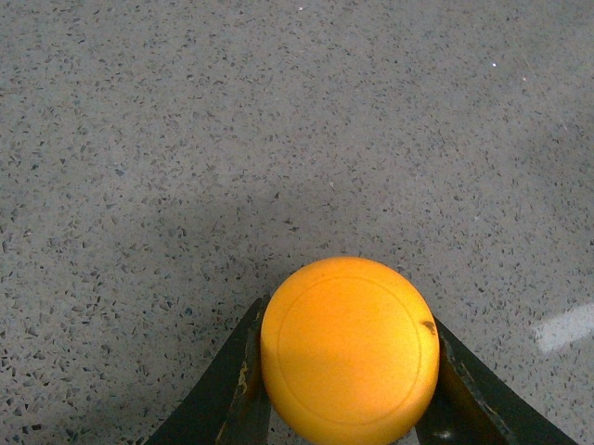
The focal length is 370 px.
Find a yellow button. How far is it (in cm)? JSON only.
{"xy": [351, 342], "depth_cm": 7.5}
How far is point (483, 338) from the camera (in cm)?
16.9
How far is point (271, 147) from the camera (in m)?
0.184
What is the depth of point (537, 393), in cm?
16.5
